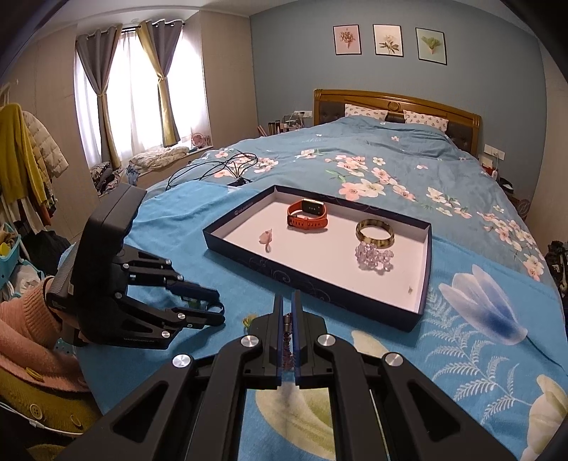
Operator: Need depth of the spot at [143, 170] from the camera. Roughly is fine.
Robot: 1773 mm
Operator: Which one is more in the foreground, the spot at [127, 368] or the spot at [409, 189]?
Robot: The spot at [127, 368]
Operator: Let me know the depth of the spot at [307, 300]. Roughly is fine.
Robot: 233 mm
Operator: Tell me how much more distant the spot at [333, 82] is than the spot at [205, 290]. Roughly is fine.
Robot: 1645 mm
Operator: Is distance camera to the spot at [360, 323] smaller than 300 mm? Answer yes or no.
Robot: Yes
